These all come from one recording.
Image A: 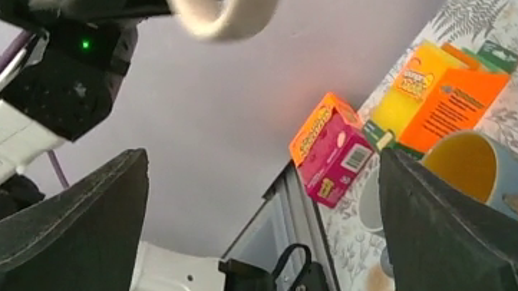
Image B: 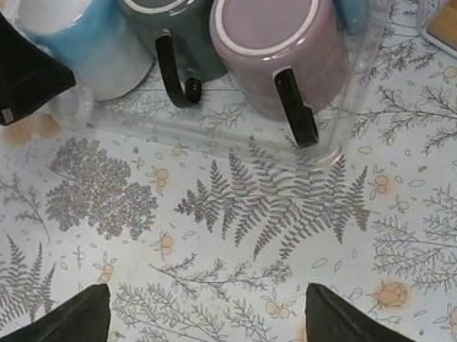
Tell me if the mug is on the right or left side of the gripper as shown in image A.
right

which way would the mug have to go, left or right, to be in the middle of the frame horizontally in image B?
right

